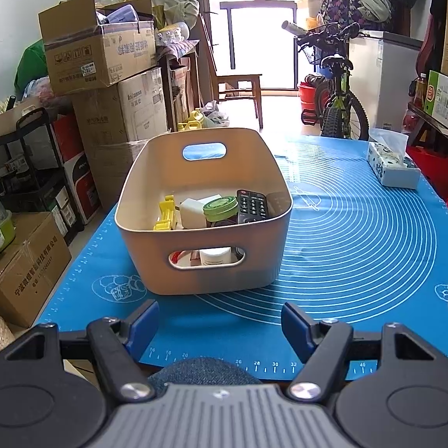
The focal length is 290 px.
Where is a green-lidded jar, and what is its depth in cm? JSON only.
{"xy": [220, 209], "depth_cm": 38.9}
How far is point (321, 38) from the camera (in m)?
1.169
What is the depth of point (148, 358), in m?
0.299
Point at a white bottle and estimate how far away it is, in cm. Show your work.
Location: (217, 256)
Edge pixels: (200, 257), (231, 255)
Apparent size = sqrt((231 - 200)^2 + (257 - 255)^2) = 31 px
Actual size ≈ 3.9 cm
Distance from the camera = focal length * actual size / apparent size = 290 * 3.9 / 31 = 36.5 cm
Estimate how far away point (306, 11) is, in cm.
205.0
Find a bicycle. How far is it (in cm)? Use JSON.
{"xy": [338, 96], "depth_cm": 106.4}
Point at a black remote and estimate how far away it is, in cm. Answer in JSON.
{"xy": [253, 207], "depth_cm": 43.2}
